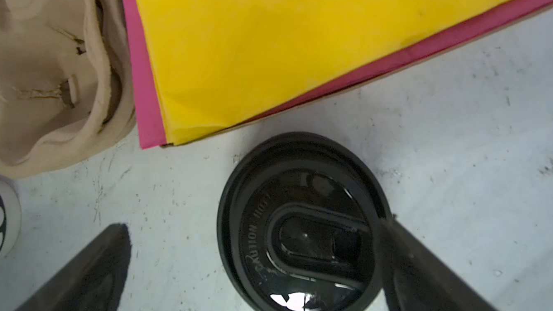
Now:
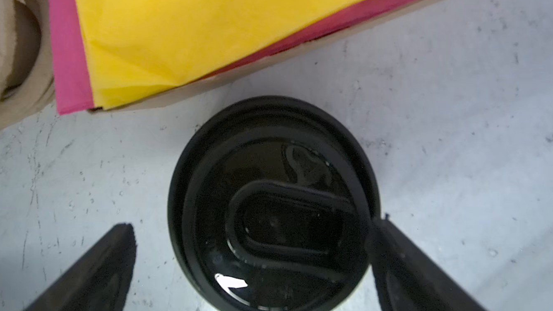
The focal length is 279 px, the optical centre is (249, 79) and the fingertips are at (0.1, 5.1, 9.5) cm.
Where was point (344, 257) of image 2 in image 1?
[362, 269]
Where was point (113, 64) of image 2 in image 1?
[179, 110]
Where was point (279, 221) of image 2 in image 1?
[308, 237]
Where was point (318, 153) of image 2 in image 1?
[338, 181]
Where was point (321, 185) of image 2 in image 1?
[341, 207]
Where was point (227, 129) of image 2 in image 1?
[264, 161]
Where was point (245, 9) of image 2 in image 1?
[278, 69]
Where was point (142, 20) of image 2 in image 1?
[201, 76]
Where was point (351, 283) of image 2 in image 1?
[369, 291]
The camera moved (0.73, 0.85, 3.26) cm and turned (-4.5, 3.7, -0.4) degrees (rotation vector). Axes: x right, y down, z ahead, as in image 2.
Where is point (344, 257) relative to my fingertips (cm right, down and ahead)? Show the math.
In image 1: (362, 269)
Lens distortion: small, but non-square pixels can throw off triangulation
Depth by eye ≈ 10.8 cm
Right of the camera ≈ 3.7 cm
Down from the camera ≈ 6.5 cm
Offset = (right, down, depth) - fingertips = (3.7, 6.5, 10.8) - (0.1, 5.1, 9.5) = (3.6, 1.4, 1.3) cm
Between the fingers? no
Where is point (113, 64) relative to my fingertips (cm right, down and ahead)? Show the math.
In image 1: (179, 110)
Lens distortion: small
With the camera's turn undone = (179, 110) rotated by (4.5, -3.7, 0.4) degrees = (160, 88)
Shift in x = 160 - 113 = 47 px
Pixels from centre = 160 - 249 = -89 px
Depth = (focal length × move right - pixels from centre × move ahead) / shift = (279 × 0.73 - (-89) × 3.26) / 47 = (203.67 - (-290.14)) / 47 = 493.81 / 47 = 10.5 cm
Right of the camera = (x - centre x) × depth / focal length = (113 - 249) × 10.5 / 279 = -5.1 cm
Down from the camera = (y - centre y) × depth / focal length = (64 - 79) × 10.5 / 279 = -0.6 cm
Offset = (right, down, depth) - fingertips = (-5.1, -0.6, 10.5) - (0.1, 5.1, 9.5) = (-5.2, -5.7, 1.0) cm
Between the fingers? no
